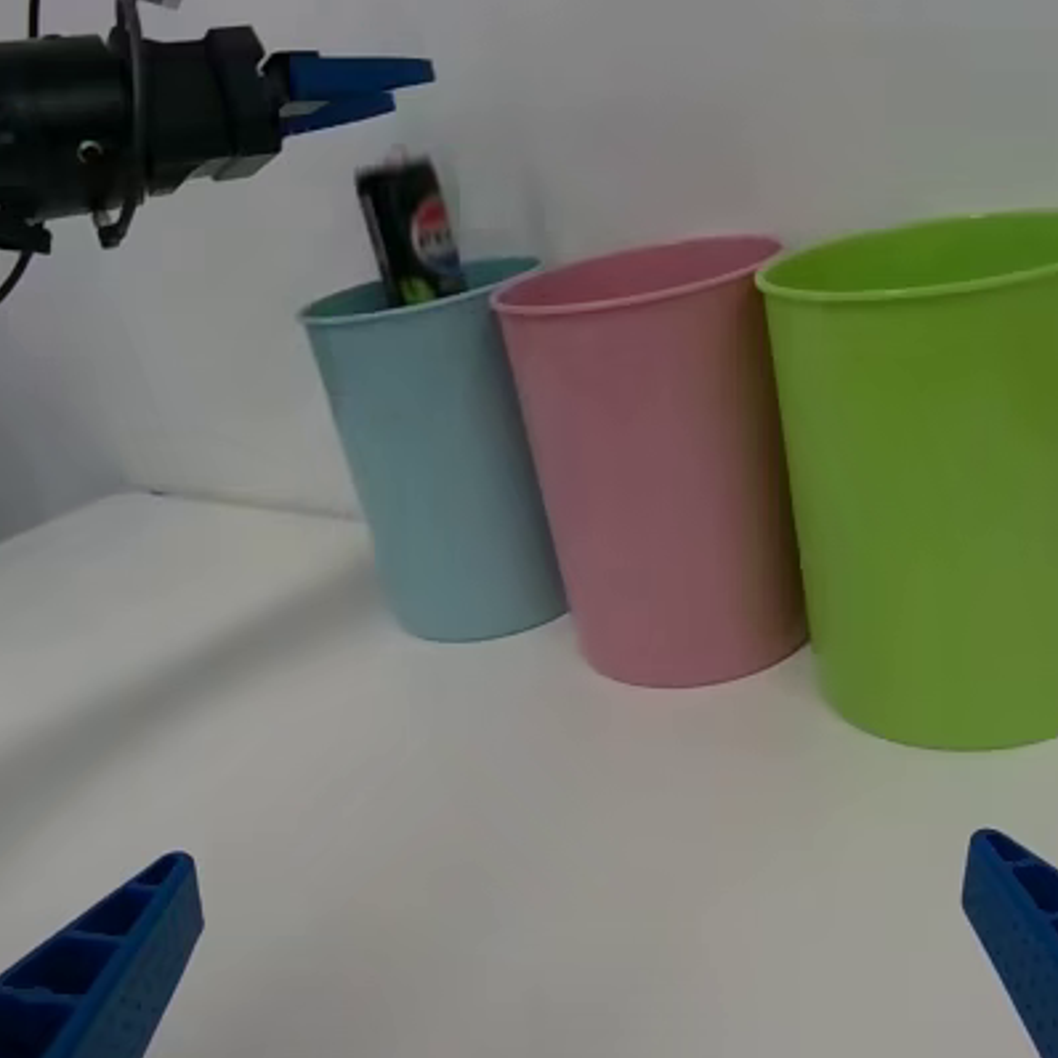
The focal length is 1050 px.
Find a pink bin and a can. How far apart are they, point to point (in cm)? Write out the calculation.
Pink bin: at (652, 418), depth ~ 49.4 cm
Can: at (408, 216), depth ~ 63.6 cm
Offset across the image ~ 20.1 cm
Depth offset = 63.6 - 49.4 = 14.2 cm
Total distance = sqrt(offset across the image**2 + depth offset**2) = sqrt(20.1**2 + 14.2**2) = 24.6 cm
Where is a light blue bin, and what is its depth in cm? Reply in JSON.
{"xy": [429, 423], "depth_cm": 59.0}
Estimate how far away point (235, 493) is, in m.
0.999
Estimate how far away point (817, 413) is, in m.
0.438
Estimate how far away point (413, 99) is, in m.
0.665
